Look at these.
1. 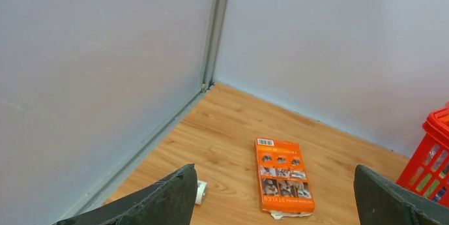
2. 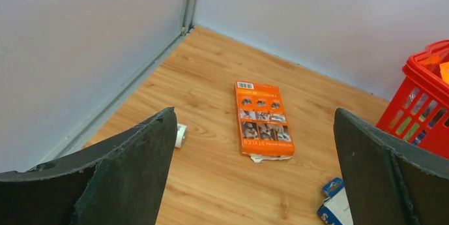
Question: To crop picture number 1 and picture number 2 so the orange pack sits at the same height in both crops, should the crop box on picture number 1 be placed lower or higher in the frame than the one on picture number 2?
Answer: Lower

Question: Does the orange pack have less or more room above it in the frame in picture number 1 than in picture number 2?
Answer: More

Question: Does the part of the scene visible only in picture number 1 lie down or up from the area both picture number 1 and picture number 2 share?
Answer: Up

